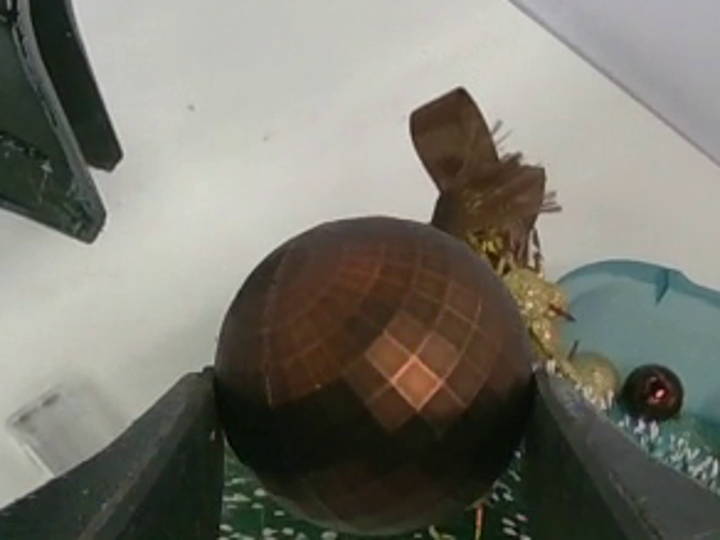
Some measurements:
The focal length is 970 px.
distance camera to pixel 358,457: 12.9 cm
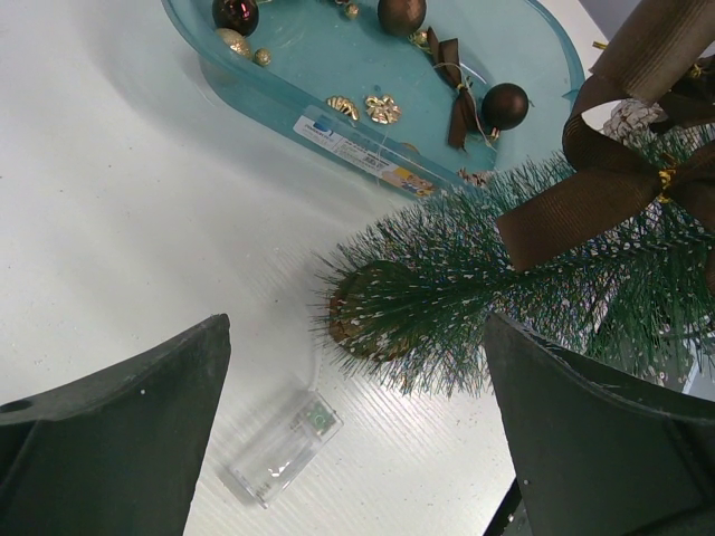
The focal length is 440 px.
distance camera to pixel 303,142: 36.0 cm
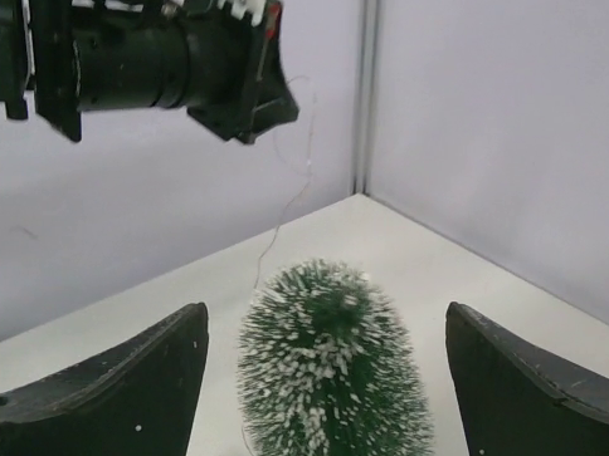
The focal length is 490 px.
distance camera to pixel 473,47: 73.8 cm
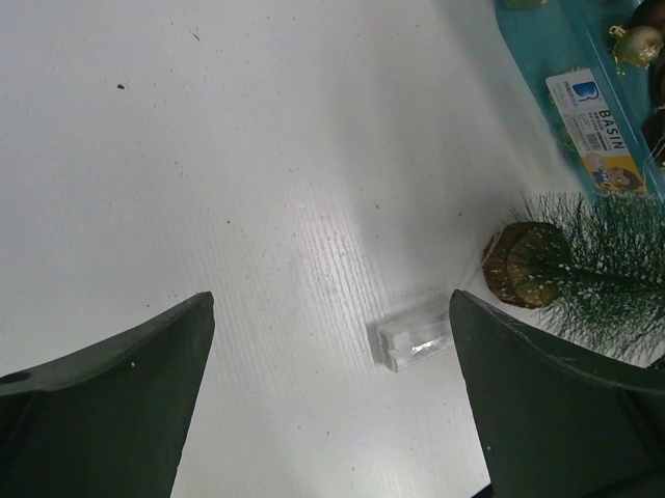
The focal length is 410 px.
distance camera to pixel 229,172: 25.9 cm
